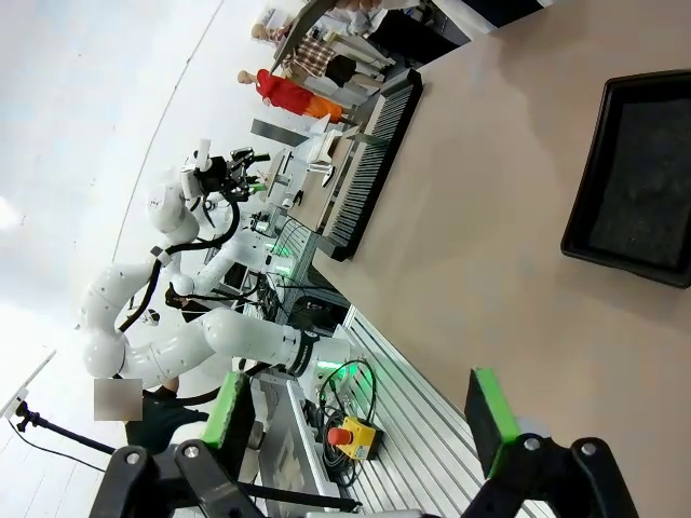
Prompt: does the point at (x=515, y=431) exceed 5 cm in distance from the camera
Format: JSON
Response: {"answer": true}

Prompt: Based on this photo, what's the distance between the point at (x=181, y=145) and the point at (x=236, y=451) in cm? Round it. Format: JSON
Response: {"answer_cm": 544}

Prompt: how far the point at (x=125, y=230) from the point at (x=592, y=277)
Give it in cm. Round it. Format: JSON
Response: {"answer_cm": 561}

Prompt: Give the 3D distance separating the point at (x=658, y=399) and the point at (x=536, y=446). Give it in cm. Round it. Format: JSON
Response: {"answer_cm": 21}

Prompt: What depth would a depth sensor at the camera report for the point at (x=125, y=230) in cm? Round it. Format: JSON
Response: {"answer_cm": 480}

